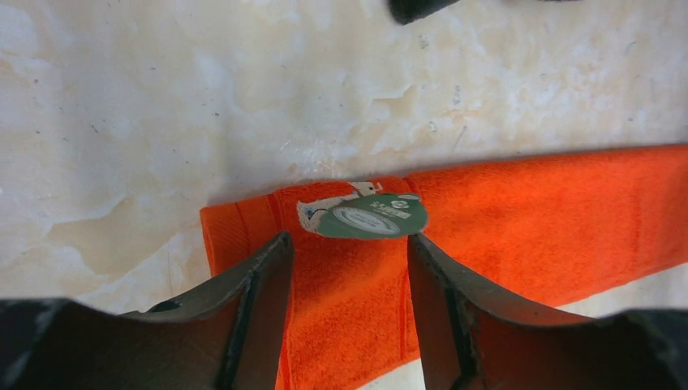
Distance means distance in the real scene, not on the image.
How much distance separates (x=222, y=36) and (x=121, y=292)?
0.378ft

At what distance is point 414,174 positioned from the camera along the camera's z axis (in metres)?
0.197

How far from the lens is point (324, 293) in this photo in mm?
168

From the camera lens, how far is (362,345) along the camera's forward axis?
0.189m

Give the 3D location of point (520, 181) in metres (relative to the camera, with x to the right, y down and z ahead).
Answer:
(0.107, -0.008, 0.220)

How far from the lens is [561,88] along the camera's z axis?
0.815ft

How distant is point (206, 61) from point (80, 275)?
3.92 inches

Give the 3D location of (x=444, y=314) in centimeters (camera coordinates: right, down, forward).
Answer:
(2.5, 3.1, 9.3)

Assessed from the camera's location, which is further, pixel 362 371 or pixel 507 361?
pixel 362 371

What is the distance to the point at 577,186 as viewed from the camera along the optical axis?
0.815ft

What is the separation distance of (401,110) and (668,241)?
324mm

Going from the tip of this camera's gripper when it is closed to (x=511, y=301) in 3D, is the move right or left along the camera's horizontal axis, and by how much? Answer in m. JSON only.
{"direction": "right", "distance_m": 0.036}

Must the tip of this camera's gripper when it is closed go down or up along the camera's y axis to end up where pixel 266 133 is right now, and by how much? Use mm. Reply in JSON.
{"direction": "up", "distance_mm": 48}

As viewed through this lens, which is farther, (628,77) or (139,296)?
(628,77)

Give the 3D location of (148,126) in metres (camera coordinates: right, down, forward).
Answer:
(-0.081, -0.028, 0.140)

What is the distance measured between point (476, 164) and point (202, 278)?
0.169 m

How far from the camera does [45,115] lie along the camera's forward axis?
125 millimetres

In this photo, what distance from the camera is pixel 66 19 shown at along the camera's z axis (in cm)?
12.4

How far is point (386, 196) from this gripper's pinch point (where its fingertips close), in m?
0.030

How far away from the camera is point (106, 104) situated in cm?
13.3

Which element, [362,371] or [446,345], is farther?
[362,371]

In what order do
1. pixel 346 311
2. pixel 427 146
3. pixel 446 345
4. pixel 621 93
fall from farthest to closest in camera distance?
pixel 621 93, pixel 427 146, pixel 346 311, pixel 446 345

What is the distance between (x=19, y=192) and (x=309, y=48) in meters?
0.127

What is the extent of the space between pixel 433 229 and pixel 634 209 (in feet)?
0.720

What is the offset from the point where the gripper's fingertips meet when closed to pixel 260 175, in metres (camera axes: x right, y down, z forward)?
(-0.042, -0.029, 0.014)

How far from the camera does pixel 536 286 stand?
0.253 metres

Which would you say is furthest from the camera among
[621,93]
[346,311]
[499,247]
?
[621,93]
